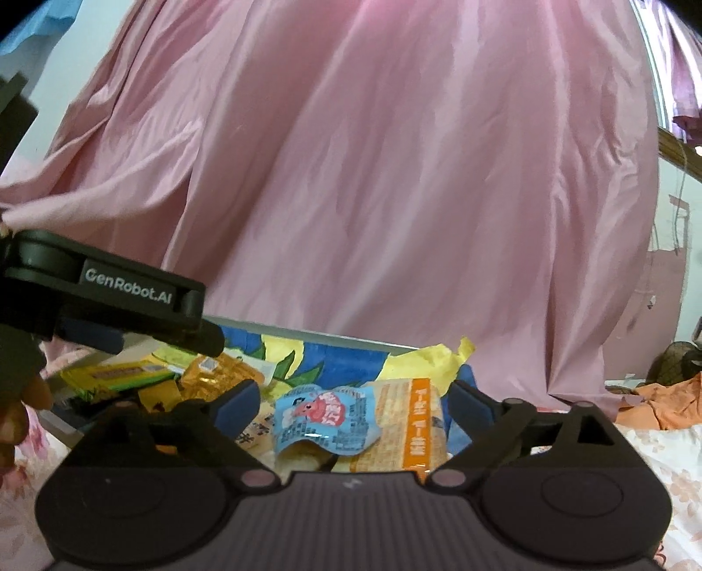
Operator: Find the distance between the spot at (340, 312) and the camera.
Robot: 0.426 m.
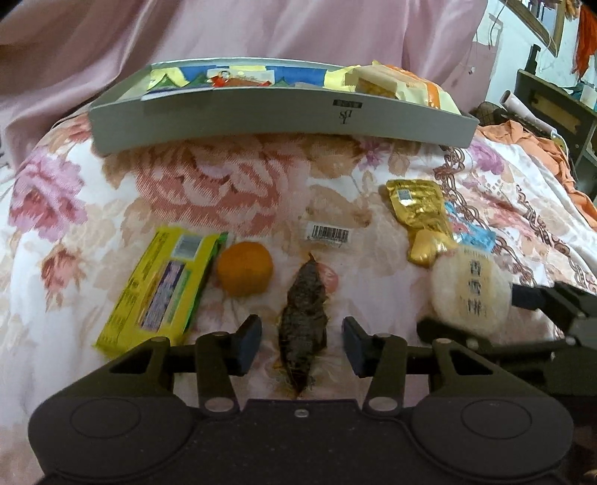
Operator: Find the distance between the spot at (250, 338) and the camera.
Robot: 0.112 m.
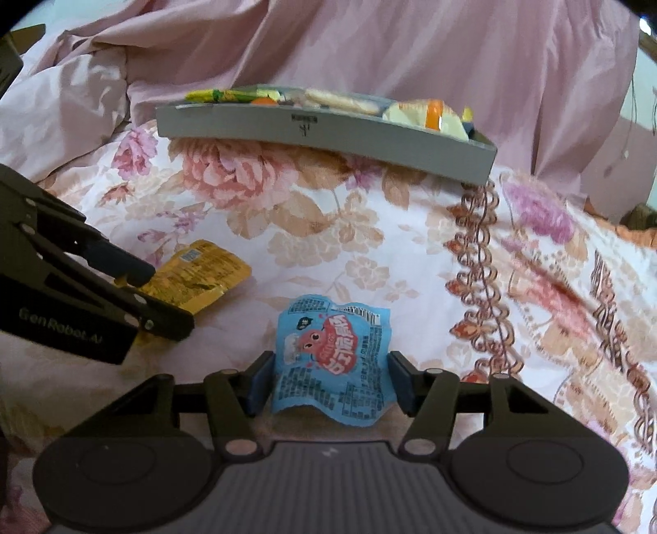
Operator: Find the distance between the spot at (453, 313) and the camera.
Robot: 0.204 m.
